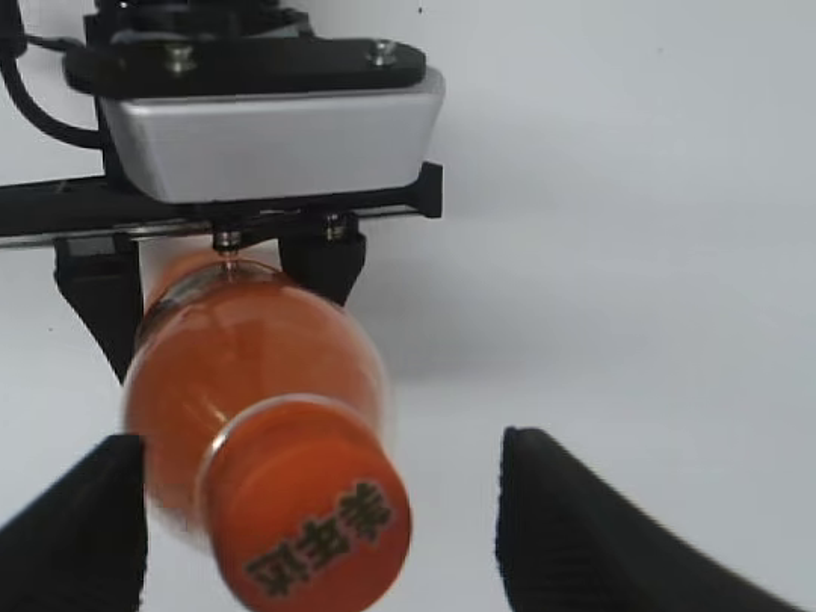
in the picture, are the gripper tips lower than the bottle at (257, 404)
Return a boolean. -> True.
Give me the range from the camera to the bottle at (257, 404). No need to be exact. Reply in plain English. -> Close to 0.12 meters.
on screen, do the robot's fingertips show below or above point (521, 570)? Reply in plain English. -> In the shot, the robot's fingertips are above point (521, 570).
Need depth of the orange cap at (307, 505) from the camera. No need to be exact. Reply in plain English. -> 0.11 meters, roughly.
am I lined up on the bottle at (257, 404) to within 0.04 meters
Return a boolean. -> true
